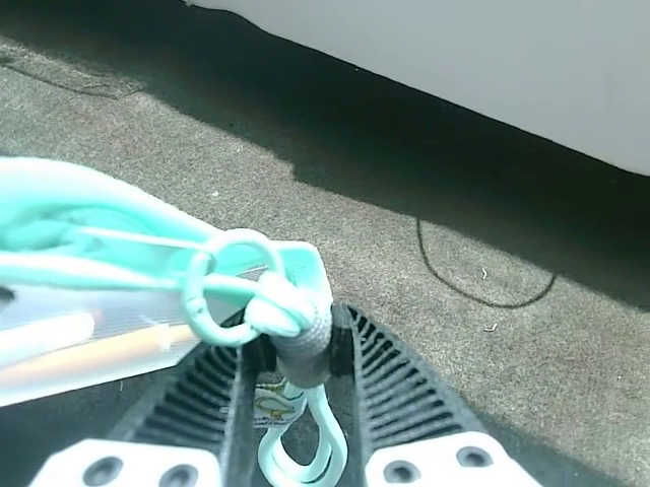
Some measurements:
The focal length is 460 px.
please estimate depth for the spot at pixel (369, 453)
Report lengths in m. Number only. 0.081
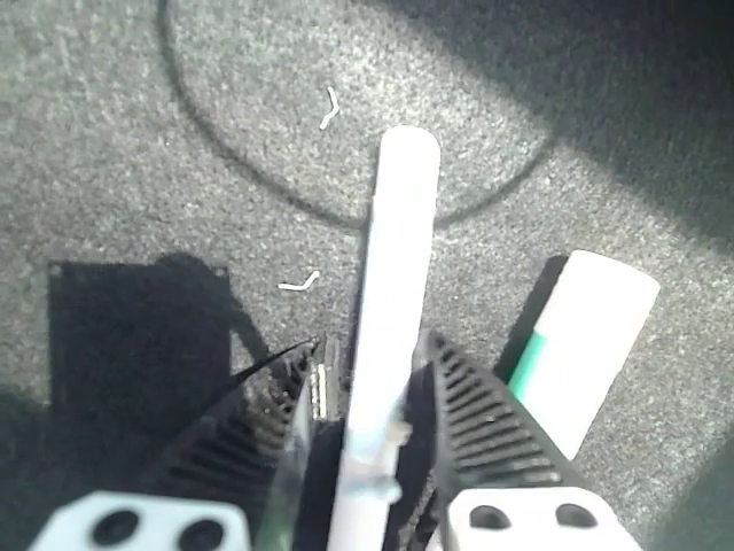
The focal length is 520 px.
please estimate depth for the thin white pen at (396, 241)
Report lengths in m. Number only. 0.120
